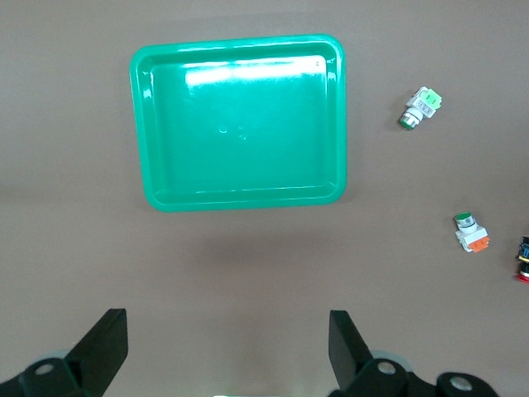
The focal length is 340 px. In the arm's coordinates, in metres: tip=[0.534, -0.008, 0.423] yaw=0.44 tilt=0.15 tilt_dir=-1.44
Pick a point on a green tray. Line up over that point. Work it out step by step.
Green tray: at (241, 118)
Spot straight below the gripper: (255, 167)
Error right in the picture ≈ -0.023 m
Error up in the picture ≈ 0.083 m
Picture right, in the arm's axes = (cos(yaw), sin(yaw)) = (cos(0.44), sin(0.44)) = (0.905, 0.426)
Picture up, in the arm's axes = (-sin(yaw), cos(yaw)) = (-0.426, 0.905)
Move = error right * picture right + error up * picture up = -0.023 * (0.905, 0.426) + 0.083 * (-0.426, 0.905) = (-0.056, 0.065) m
New position = tip + move = (0.534, -0.008) + (-0.056, 0.065) = (0.478, 0.057) m
Distance to move = sqrt((-0.056)^2 + 0.065^2) = 0.086 m
Already lined up (within 0.02 m)? 0.086 >= 0.02, so no
